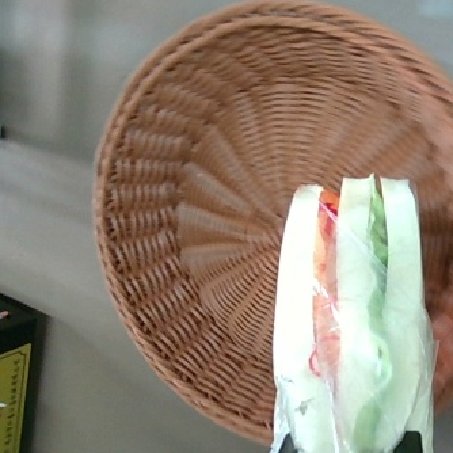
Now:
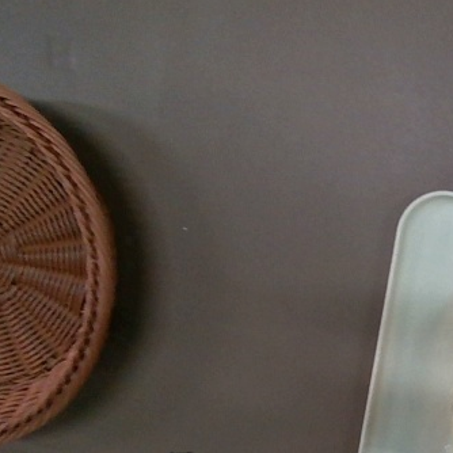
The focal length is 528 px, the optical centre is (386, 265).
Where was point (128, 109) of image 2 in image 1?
out of view
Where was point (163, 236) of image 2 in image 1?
out of view
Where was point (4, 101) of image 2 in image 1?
[416, 64]
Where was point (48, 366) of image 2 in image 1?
hidden
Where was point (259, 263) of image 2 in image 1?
out of view
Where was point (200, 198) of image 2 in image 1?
out of view
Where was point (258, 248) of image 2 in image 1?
out of view
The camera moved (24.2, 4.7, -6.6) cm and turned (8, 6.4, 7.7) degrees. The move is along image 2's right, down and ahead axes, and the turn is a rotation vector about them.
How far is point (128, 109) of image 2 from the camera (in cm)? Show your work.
Same point in image 1: out of view, so can't triangulate
Depth by eye ≈ 42.0 cm
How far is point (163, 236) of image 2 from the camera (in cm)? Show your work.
Same point in image 1: out of view, so can't triangulate
Depth by eye ≈ 42.7 cm
